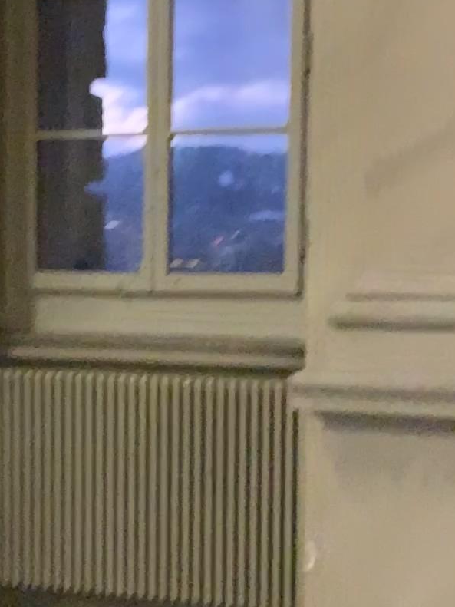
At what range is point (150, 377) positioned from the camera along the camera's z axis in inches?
192

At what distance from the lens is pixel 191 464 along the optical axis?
15.8 ft

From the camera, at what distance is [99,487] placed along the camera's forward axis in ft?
16.1

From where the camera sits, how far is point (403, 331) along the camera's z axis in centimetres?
359

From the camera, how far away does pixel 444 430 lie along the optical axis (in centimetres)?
356
